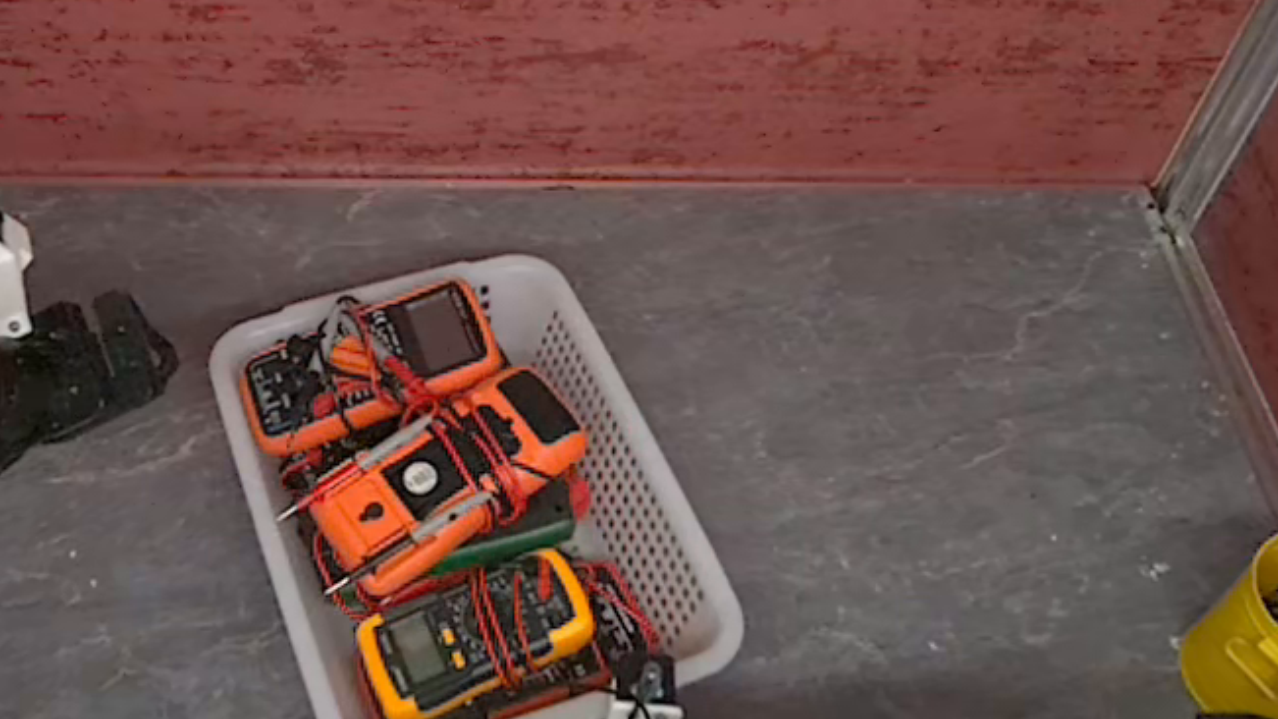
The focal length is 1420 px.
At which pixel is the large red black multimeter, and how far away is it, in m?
(574, 623), 0.874 m
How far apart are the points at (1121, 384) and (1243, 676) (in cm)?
29.4
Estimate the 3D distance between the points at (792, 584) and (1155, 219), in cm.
53.9
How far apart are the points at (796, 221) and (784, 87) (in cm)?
11.4
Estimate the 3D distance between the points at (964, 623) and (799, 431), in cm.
18.2
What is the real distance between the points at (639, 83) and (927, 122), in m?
0.252
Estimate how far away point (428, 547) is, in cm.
86.6
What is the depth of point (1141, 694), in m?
0.950
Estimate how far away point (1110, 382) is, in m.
1.118
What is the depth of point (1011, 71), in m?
1.181
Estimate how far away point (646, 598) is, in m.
0.947
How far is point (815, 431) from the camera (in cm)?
108.1
